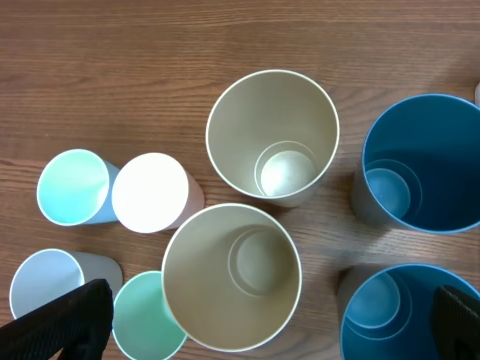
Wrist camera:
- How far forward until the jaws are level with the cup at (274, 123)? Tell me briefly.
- The cup at (274, 123): 234 mm.
